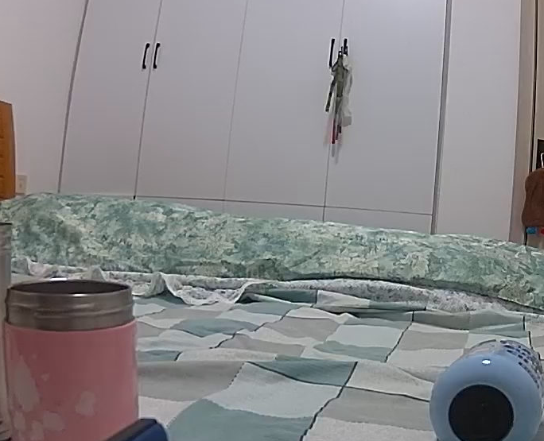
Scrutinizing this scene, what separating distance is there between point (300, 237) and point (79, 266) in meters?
0.494

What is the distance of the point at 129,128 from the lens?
105.46 inches

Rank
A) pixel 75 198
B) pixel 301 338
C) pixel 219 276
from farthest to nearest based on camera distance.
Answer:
pixel 75 198 > pixel 219 276 > pixel 301 338

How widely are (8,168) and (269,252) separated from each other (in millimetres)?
1546

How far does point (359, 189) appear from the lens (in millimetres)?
2372

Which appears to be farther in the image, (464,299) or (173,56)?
(173,56)

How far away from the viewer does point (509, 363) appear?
1.256 ft

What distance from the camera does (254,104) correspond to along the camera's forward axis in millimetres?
2511

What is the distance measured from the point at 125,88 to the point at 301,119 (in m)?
0.876

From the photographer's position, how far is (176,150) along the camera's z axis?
2.602 meters

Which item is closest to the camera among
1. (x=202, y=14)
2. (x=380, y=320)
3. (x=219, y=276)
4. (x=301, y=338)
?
(x=301, y=338)

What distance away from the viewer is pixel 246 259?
123.5 centimetres

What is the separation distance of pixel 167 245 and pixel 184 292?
24.1cm

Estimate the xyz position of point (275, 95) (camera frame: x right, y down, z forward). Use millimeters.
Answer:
(7, -530, 2487)

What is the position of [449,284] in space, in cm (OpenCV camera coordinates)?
(33.4, 12.0, 107.9)

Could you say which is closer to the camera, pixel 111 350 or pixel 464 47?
pixel 111 350

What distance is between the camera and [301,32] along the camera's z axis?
2.472 meters

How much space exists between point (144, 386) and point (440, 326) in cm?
62.8

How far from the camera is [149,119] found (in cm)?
265.1

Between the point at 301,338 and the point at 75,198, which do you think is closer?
the point at 301,338

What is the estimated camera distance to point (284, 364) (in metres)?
0.599

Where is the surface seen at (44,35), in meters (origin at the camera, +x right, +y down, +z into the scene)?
(-1.079, -0.875, 2.542)

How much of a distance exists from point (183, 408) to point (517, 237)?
2010 millimetres
